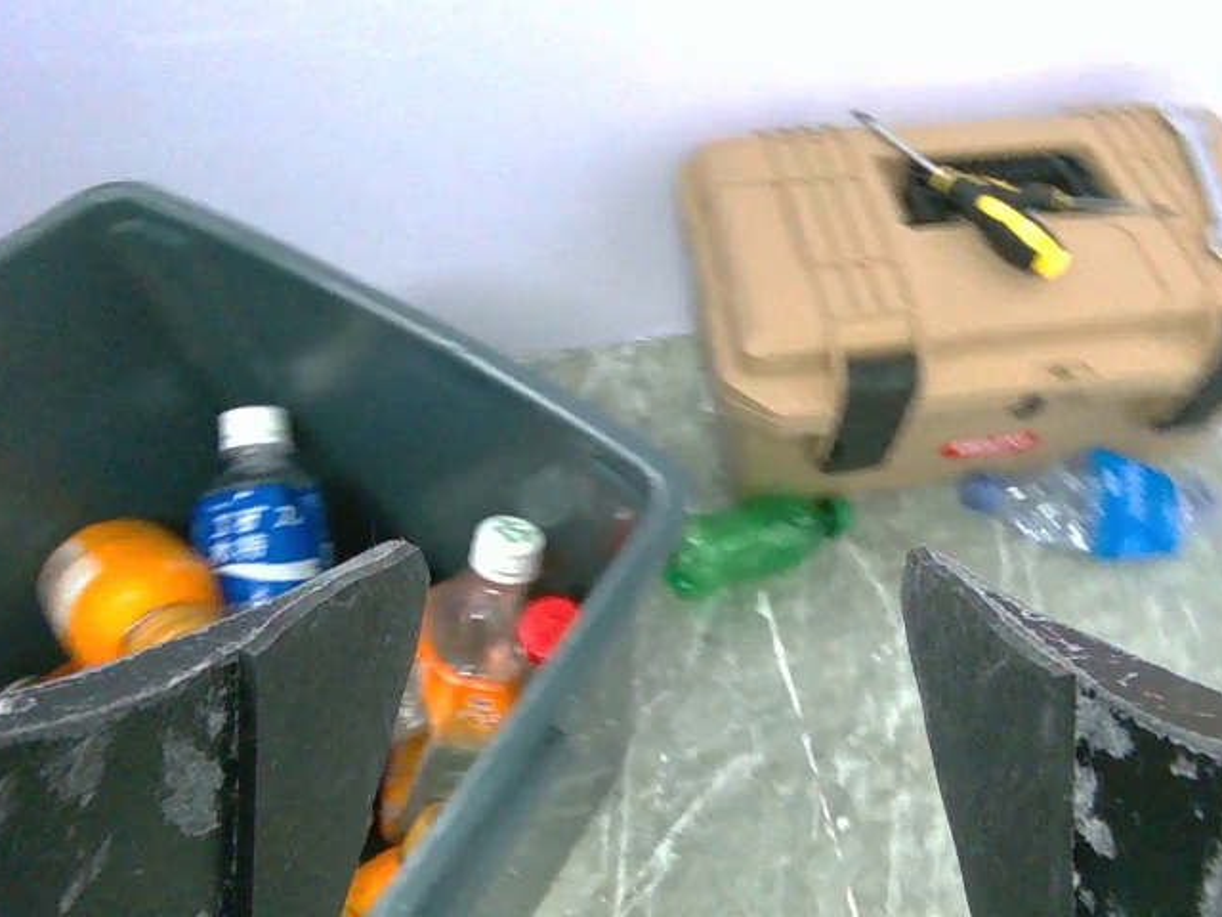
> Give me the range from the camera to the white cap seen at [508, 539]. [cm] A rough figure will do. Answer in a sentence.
Seen from the camera, the white cap seen at [508, 539] lies at a depth of 38 cm.
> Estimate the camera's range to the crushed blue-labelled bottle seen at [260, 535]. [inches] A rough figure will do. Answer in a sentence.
The distance from the camera to the crushed blue-labelled bottle seen at [260, 535] is 16 in.
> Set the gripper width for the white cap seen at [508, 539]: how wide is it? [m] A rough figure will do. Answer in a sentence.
A gripper closing on the white cap seen at [508, 539] needs an opening of about 0.03 m.
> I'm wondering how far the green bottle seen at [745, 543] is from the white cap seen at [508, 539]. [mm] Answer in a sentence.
Going straight from the white cap seen at [508, 539] to the green bottle seen at [745, 543] covers 260 mm.
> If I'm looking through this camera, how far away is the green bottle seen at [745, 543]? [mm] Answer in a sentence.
In this image, the depth of the green bottle seen at [745, 543] is roughly 610 mm.
